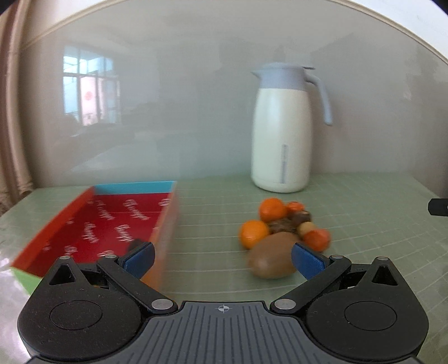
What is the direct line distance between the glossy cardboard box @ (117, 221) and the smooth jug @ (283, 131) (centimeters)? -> 33.8cm.
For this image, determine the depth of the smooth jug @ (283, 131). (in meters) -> 0.369m.
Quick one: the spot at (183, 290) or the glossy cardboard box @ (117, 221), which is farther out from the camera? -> The glossy cardboard box @ (117, 221).
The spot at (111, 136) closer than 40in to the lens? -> Yes.
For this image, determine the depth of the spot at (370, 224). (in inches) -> 11.5in.
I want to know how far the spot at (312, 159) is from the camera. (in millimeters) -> 518mm.
